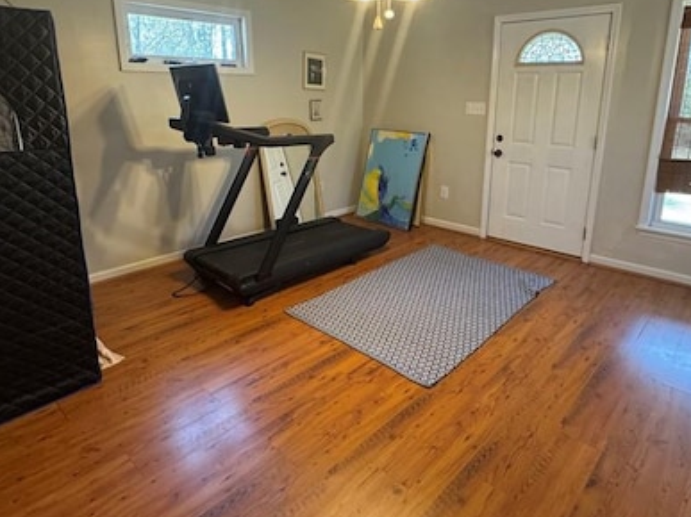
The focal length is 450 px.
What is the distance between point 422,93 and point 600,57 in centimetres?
162

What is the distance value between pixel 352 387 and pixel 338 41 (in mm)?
3452

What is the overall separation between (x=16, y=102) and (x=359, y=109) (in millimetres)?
3460

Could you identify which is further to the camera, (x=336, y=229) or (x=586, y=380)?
(x=336, y=229)

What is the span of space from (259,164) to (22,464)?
278cm

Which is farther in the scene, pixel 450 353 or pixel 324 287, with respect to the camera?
pixel 324 287

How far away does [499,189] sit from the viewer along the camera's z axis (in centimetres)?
405

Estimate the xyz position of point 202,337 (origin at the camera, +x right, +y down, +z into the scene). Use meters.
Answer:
(-0.81, 0.43, 2.73)

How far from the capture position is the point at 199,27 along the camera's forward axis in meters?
3.44

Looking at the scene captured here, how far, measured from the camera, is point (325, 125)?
449 cm

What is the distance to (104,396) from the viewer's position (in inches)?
88.8

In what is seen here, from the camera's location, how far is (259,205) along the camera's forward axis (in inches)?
167

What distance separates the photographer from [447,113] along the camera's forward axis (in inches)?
164

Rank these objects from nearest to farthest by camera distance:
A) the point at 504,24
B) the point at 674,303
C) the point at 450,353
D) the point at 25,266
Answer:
the point at 25,266
the point at 450,353
the point at 674,303
the point at 504,24

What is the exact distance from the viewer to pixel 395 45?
14.2 feet

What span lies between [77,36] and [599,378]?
3665 millimetres

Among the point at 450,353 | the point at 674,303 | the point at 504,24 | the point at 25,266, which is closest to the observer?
the point at 25,266

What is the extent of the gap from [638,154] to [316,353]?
2.72 metres

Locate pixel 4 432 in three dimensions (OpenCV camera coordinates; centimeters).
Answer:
(-140, 69, 206)

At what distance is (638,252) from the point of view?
3400 mm

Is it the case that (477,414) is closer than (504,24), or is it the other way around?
(477,414)

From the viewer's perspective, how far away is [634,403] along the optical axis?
214cm

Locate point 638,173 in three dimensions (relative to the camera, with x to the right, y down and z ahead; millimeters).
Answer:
(2190, -650, 3232)
